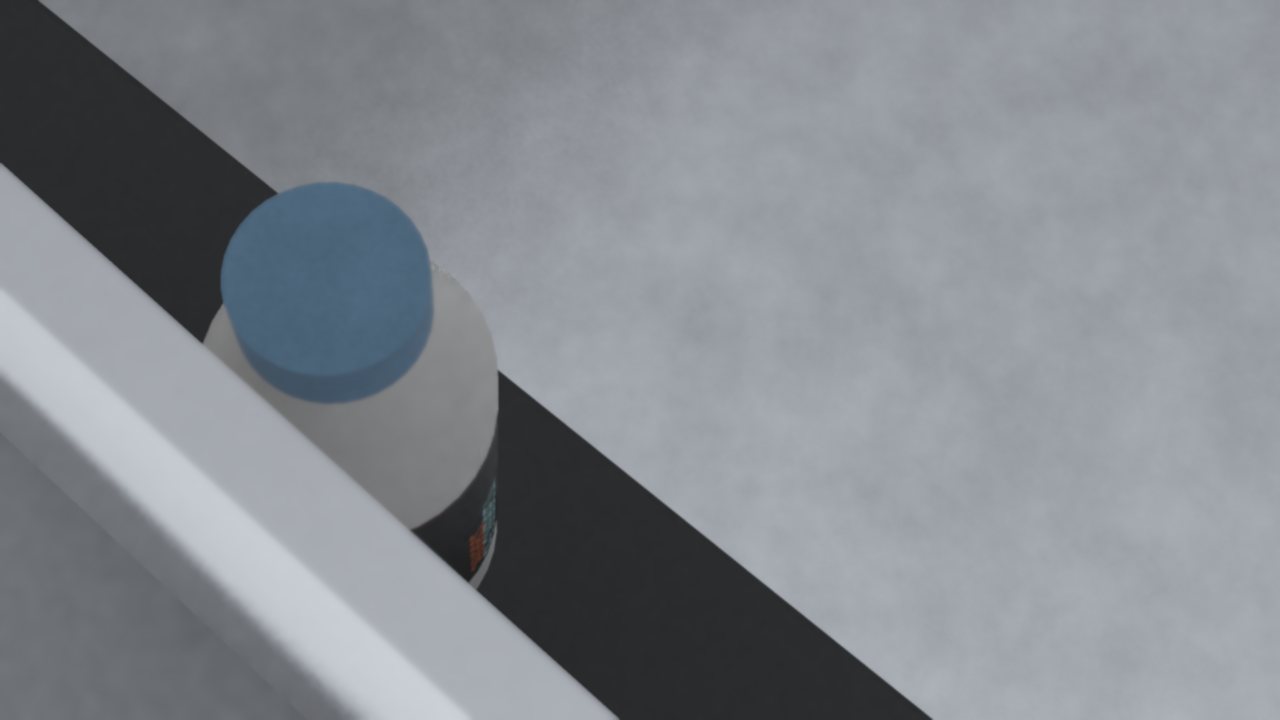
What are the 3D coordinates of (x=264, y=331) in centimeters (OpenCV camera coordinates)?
(-5.3, -0.4, 26.5)

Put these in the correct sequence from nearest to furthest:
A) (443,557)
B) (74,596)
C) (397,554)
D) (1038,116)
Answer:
1. (397,554)
2. (443,557)
3. (74,596)
4. (1038,116)

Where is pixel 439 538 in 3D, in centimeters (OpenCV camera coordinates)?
(-3.6, 3.2, 33.2)

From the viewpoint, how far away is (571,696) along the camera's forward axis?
175 mm

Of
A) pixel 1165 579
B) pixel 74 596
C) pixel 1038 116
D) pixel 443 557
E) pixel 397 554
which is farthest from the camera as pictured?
pixel 1038 116

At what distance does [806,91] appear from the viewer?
4.230 feet

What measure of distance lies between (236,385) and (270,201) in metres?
0.094

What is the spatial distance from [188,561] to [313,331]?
0.046m

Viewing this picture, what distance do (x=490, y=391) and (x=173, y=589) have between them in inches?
4.20

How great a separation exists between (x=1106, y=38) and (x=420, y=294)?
1.135m

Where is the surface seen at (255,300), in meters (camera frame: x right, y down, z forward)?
(-0.055, -0.009, 0.266)

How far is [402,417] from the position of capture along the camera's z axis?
0.287 m

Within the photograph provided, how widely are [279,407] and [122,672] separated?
0.129 meters

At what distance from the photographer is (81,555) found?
0.393m

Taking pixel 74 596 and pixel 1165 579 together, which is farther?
pixel 1165 579

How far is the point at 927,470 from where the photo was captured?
120.4 cm

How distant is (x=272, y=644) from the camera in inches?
11.41

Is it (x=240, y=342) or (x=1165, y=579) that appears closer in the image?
(x=240, y=342)

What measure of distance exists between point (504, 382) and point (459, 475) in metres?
0.110

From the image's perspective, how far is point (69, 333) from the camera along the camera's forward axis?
18.3cm

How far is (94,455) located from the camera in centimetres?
26.0

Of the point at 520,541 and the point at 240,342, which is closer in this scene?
the point at 240,342

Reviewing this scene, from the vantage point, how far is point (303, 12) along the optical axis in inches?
50.42
